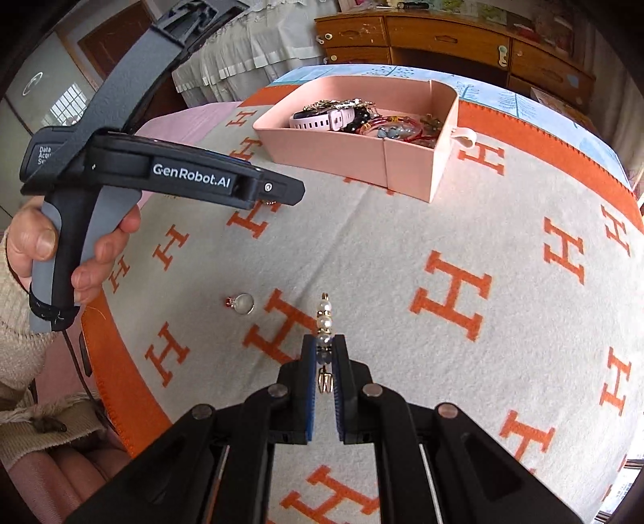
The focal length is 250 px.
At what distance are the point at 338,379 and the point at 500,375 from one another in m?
0.109

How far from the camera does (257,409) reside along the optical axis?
0.064 m

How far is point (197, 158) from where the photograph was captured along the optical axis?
9.4cm

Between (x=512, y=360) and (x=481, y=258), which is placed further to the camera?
(x=481, y=258)

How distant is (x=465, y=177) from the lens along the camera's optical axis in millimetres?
177

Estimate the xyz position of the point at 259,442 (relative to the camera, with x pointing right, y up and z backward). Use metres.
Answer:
(-0.016, -0.042, -0.051)

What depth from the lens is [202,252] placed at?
0.711 ft

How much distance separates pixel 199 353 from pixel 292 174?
18.5 cm

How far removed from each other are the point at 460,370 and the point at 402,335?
43 millimetres

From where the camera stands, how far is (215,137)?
32.7 cm

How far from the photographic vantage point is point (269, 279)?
18.3 centimetres

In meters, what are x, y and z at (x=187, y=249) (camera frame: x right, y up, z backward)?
(-0.139, 0.029, -0.225)

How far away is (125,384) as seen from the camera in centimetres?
18.0

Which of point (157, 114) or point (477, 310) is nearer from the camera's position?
point (477, 310)

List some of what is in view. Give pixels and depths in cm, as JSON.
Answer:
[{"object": "pearl pin", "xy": [324, 318], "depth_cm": 13.1}]

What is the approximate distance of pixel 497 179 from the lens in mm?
168

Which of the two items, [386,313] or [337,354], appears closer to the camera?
[337,354]

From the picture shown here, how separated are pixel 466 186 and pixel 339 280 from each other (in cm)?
13.5
